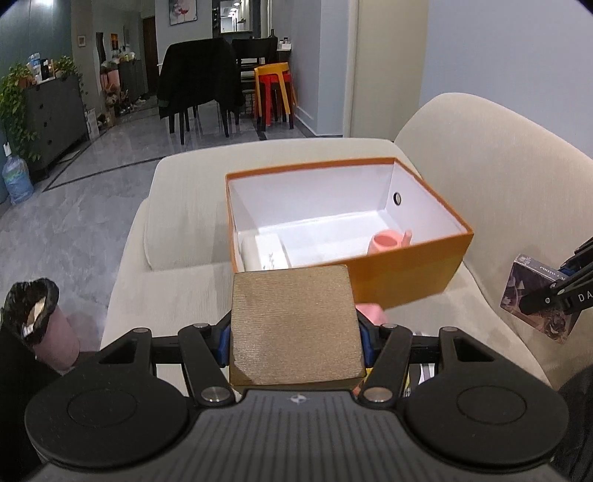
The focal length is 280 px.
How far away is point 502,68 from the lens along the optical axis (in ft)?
1.476

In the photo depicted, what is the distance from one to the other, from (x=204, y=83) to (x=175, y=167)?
163.5 cm

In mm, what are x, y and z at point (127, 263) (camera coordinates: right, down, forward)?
(-324, 25, 448)

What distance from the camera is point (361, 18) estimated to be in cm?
131.9

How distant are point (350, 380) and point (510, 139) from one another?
0.503 metres

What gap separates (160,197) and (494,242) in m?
0.611

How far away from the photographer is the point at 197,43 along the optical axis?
4.797 feet

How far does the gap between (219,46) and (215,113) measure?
3.787 feet

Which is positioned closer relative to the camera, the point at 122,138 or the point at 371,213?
the point at 371,213

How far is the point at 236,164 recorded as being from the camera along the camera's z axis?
1.764 feet

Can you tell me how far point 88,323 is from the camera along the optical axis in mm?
734

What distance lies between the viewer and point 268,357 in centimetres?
10.7

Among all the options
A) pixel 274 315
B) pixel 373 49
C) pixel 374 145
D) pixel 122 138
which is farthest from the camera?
pixel 122 138

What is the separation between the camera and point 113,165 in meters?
1.773

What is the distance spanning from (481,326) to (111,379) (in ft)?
1.404

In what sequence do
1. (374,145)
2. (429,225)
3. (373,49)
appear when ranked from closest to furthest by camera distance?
1. (429,225)
2. (374,145)
3. (373,49)

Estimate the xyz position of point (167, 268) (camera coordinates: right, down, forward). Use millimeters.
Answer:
(-230, 33, 443)

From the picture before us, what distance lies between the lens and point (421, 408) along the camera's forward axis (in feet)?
0.170

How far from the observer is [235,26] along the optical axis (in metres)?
3.424

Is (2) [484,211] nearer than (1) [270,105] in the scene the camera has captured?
Yes

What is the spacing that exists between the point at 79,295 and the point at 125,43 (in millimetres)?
5273

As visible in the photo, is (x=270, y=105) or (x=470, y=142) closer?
(x=470, y=142)

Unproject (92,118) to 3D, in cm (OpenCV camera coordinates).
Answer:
(-264.2, -166.2, 248.5)
